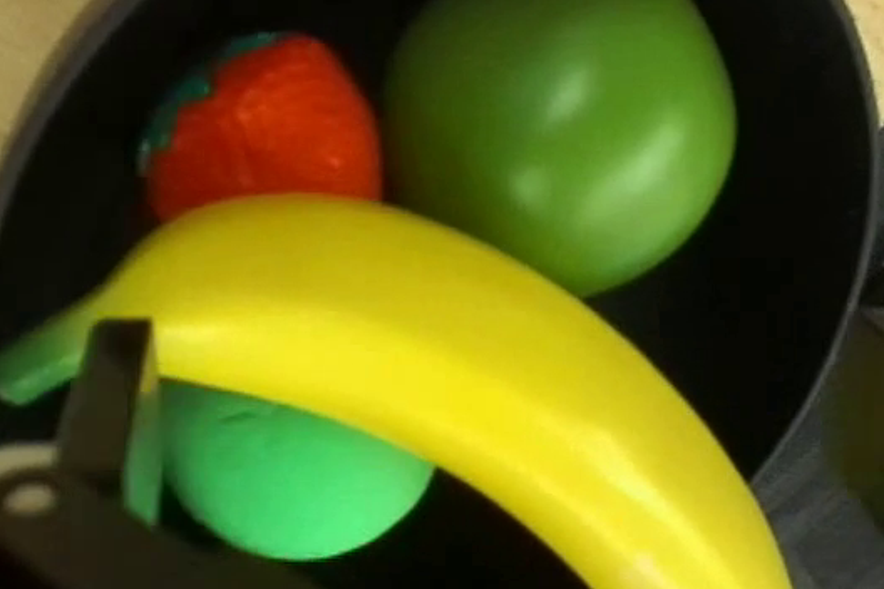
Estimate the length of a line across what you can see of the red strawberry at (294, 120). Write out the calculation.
True size ≈ 3.7 cm
Edge pixels: (168, 134), (372, 113)
Size in pixels = √((372 - 168)² + (134 - 113)²) = 205 px
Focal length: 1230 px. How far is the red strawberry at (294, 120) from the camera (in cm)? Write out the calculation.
Distance = focal length × true size / size in pixels = 1230 × 3.7 / 205 = 22.2 cm
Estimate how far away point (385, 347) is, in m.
0.182
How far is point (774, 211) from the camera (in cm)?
25.6
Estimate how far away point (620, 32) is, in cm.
21.2
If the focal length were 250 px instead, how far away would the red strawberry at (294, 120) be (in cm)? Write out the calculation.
Distance = focal length × true size / size in pixels = 250 × 3.7 / 205 = 4.5 cm
